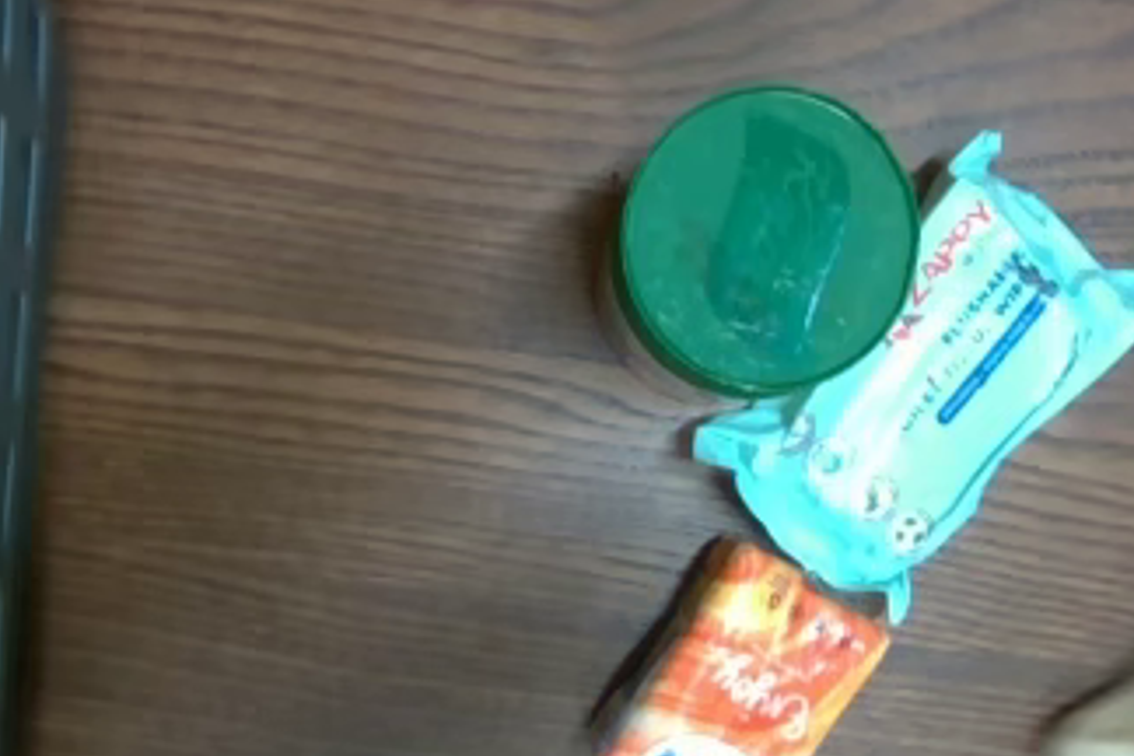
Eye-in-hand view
Input: what is distance between the orange packet at (768, 659) and the lid at (775, 201)
(1) 4.9 inches
(2) 10.7 inches
Output: 1
Input: Find the true width of the lid at (775, 201).
(1) 1.3 inches
(2) 8.8 inches
(3) 4.7 inches
(4) 2.5 inches
Output: 4
Input: what depth is the orange packet at (768, 659) at
(1) 12.2 inches
(2) 6.6 inches
Output: 1
Input: In terms of depth, which comes first from the camera: the lid at (775, 201) or the teal wipes packet at (866, 453)?
(1) the lid
(2) the teal wipes packet
Output: 1
